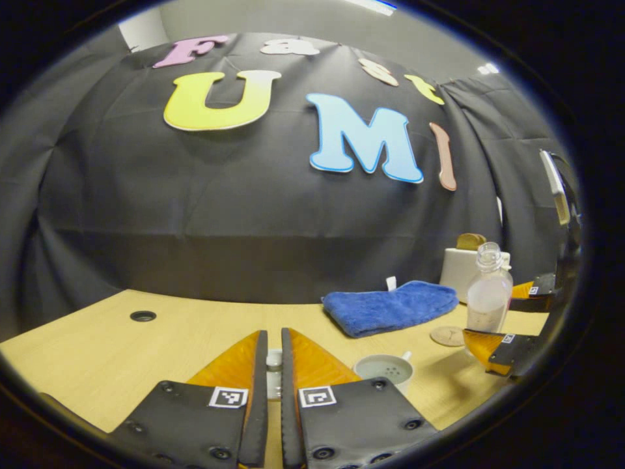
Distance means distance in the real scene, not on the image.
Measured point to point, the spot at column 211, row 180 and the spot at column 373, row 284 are 52.5 centimeters apart.
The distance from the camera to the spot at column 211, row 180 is 44.1 centimeters.
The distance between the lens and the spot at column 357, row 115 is 55.1 centimeters.
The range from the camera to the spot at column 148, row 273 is 39.9 centimeters.
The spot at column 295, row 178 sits 49.9 centimeters from the camera.
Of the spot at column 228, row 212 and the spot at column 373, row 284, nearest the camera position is the spot at column 228, row 212.
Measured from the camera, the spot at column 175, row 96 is 38.8 centimeters away.
